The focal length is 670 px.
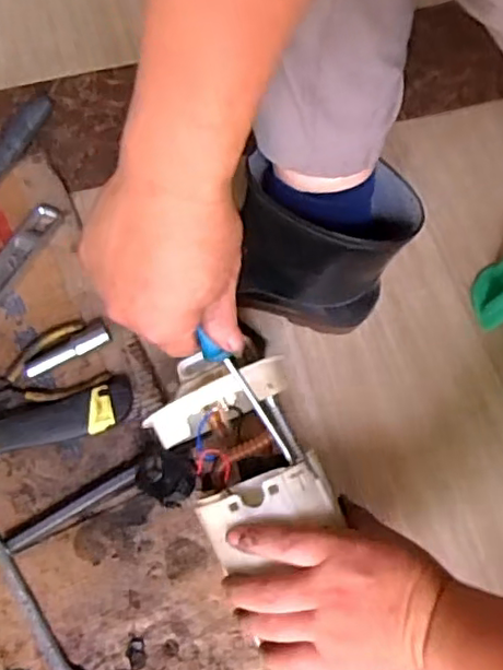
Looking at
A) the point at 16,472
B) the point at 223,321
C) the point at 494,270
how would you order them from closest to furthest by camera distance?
the point at 223,321, the point at 16,472, the point at 494,270

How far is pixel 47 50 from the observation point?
76.0 cm

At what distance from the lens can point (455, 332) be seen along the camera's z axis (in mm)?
653

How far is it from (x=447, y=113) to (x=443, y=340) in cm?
28.3

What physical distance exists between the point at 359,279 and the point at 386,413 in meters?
0.140

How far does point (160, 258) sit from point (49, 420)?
285 mm

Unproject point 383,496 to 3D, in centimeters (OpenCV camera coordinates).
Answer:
(11.2, 13.9, 57.6)

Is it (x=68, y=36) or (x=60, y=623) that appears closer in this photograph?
(x=60, y=623)

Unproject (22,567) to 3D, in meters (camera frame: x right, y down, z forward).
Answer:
(-0.188, 0.191, 0.531)

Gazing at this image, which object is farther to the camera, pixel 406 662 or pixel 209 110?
pixel 406 662

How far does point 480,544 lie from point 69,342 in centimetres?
39.6

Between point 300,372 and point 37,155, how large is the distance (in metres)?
0.357

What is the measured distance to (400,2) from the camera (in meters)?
0.403

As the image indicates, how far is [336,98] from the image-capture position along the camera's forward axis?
1.453ft

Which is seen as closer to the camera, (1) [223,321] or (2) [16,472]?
(1) [223,321]

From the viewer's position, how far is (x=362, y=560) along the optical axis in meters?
0.430

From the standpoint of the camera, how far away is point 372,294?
0.576 metres

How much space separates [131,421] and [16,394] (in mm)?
105

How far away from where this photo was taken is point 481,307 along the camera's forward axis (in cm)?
65.6

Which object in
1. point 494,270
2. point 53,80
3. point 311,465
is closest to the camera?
point 311,465

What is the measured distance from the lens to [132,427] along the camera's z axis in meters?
0.576

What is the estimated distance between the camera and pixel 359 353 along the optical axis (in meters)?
0.632

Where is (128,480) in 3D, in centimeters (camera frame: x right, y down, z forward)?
(-10.5, 12.3, 55.5)
